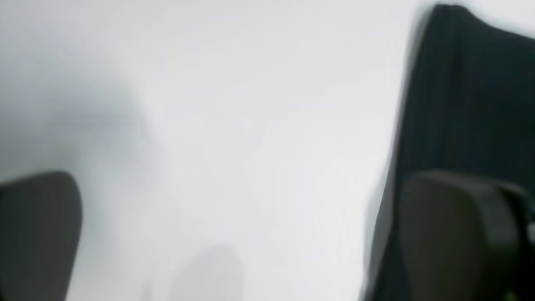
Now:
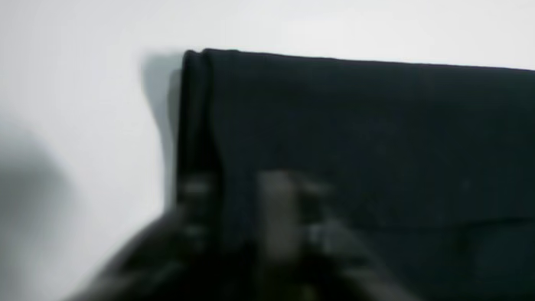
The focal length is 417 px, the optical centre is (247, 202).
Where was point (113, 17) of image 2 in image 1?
[275, 279]
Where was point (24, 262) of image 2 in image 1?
out of view
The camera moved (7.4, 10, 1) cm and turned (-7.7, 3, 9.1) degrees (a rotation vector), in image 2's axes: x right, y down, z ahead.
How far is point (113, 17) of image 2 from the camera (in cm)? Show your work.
Match in image 1: (275, 279)
Lens distortion: small
With the camera's turn undone = (275, 279) rotated by (7.7, -3, -9.1) degrees = (260, 219)
Disparity in y = 219 - 17 = 202 px
Pixels from centre = 219 - 202 = 17 px
Depth = (focal length × move down - pixels from centre × move ahead) / disparity = (417 × 10 - 17 × 1) / 202 = (4170 - 17) / 202 = 4153 / 202 = 20.6 cm
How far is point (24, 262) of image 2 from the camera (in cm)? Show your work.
Match in image 1: out of view, so can't triangulate
Estimated depth ≈ 20.2 cm
